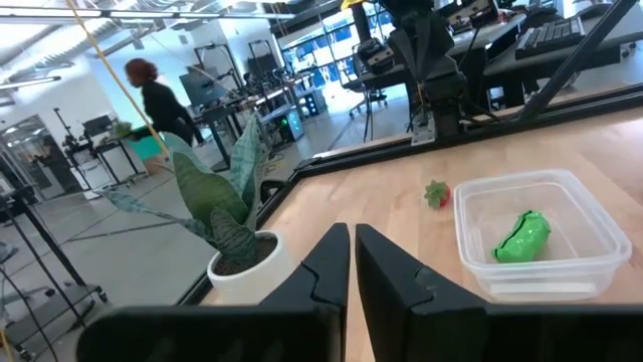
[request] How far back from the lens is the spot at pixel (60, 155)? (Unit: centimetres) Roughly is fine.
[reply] 551cm
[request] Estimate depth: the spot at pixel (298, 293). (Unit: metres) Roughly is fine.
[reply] 0.06m
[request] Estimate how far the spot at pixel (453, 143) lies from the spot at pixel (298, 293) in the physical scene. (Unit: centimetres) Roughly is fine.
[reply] 69cm
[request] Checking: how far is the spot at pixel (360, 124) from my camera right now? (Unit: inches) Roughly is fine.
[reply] 182in
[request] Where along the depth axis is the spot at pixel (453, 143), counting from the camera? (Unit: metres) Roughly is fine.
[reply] 0.69m
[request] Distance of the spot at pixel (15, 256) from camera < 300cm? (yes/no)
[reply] no
